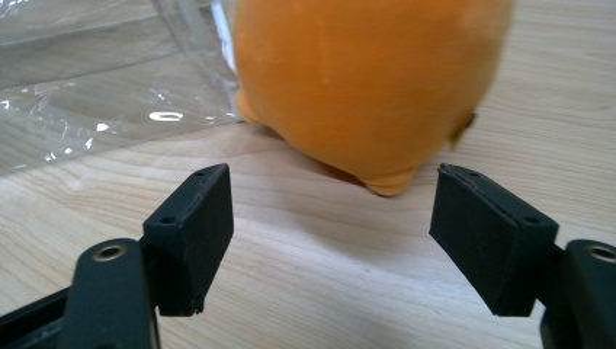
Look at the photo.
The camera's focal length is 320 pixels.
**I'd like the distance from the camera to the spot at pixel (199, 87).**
Approx. 24.6 centimeters

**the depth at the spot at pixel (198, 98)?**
Approx. 23.8 centimeters

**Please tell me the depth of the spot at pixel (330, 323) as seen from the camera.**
Approx. 13.6 centimeters

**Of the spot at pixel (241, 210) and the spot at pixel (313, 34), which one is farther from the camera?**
The spot at pixel (241, 210)

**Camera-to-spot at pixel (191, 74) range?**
Approx. 25.8 centimeters

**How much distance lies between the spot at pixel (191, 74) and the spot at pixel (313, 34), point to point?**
Approx. 17.7 centimeters

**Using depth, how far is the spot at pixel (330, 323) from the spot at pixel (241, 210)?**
Approx. 7.5 centimeters

